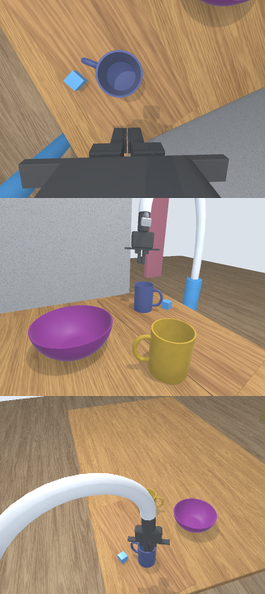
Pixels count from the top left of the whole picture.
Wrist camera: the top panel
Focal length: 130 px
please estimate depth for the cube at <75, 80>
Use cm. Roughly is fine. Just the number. 25
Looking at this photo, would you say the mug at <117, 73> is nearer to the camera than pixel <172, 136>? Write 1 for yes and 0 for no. 1
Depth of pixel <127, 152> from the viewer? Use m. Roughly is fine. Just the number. 0.31
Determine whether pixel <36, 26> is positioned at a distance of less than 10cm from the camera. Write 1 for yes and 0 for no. 0
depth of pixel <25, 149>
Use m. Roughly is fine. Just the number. 0.91
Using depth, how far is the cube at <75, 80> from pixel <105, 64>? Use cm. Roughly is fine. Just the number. 7
